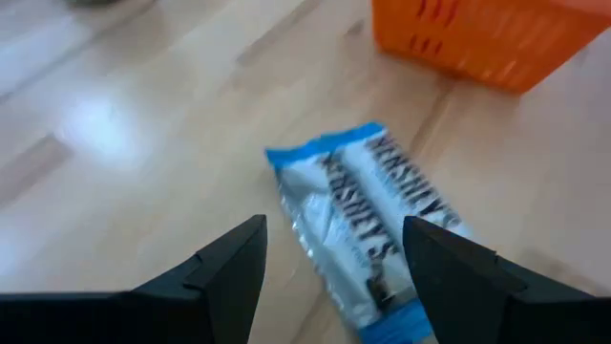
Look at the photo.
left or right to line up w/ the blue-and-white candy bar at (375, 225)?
Right.
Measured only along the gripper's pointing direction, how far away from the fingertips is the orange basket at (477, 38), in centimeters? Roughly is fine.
About 6 cm.
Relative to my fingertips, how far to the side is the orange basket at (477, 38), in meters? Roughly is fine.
Right: 0.07 m.
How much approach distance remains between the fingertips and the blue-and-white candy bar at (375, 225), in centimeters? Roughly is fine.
About 1 cm.
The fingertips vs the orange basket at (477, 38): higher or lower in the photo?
Lower.
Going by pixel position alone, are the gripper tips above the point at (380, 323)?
Yes.
